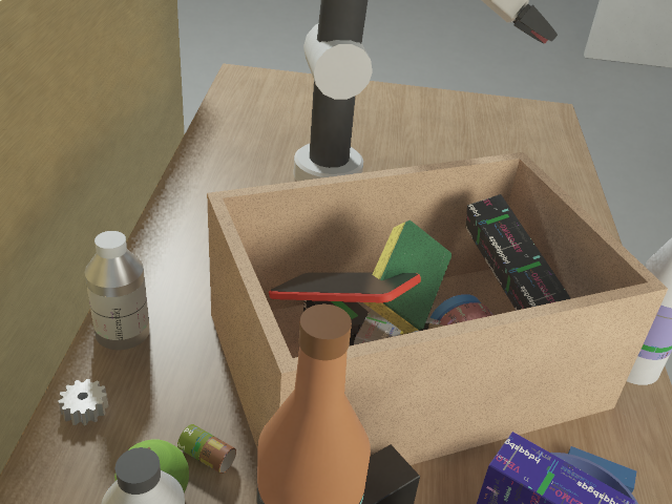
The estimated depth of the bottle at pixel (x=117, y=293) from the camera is 0.77 metres.
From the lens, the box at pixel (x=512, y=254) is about 0.78 metres away.
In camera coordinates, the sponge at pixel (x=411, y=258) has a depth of 0.74 metres.
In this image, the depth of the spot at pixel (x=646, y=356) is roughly 0.80 metres.
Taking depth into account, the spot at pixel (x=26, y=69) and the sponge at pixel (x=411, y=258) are 0.47 metres apart.
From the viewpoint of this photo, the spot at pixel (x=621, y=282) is 0.74 metres away.
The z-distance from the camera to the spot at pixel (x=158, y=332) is 0.84 metres.
